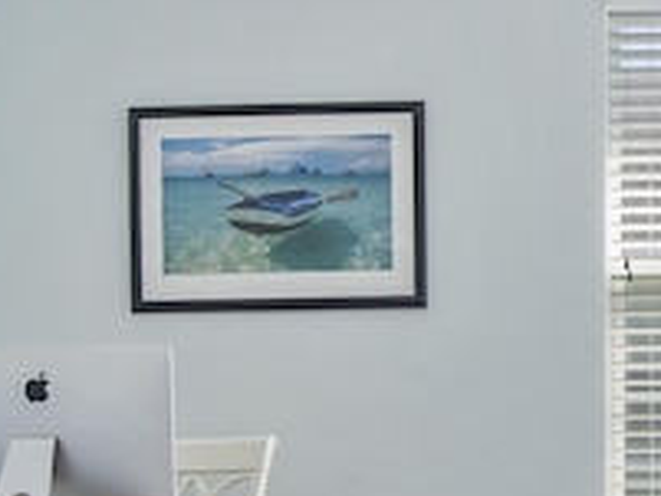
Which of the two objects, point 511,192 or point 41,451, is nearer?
point 41,451

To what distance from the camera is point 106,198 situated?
13.1ft

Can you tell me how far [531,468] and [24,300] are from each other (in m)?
1.84

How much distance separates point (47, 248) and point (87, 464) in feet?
5.79

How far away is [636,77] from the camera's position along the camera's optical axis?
138 inches

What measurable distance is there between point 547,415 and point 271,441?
3.06 ft

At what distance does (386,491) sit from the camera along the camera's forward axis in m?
3.57

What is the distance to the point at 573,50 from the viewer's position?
3562 millimetres

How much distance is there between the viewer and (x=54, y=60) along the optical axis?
13.5 ft

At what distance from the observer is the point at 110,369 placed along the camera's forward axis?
2391 millimetres

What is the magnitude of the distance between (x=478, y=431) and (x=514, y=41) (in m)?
1.32

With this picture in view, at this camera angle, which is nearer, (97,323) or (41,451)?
(41,451)

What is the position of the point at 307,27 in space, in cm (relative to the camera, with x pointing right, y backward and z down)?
(-5, -386, -74)

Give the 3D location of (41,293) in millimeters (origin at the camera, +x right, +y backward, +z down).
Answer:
(-950, -4030, 176)

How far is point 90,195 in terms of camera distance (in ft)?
13.2

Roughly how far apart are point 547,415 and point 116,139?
176 cm

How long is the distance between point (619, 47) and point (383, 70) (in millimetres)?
805

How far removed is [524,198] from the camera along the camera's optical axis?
3.55 meters

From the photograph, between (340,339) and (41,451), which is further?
(340,339)

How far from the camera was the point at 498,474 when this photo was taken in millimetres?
3465

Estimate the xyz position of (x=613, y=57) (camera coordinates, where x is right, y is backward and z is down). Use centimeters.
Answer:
(95, -355, -65)
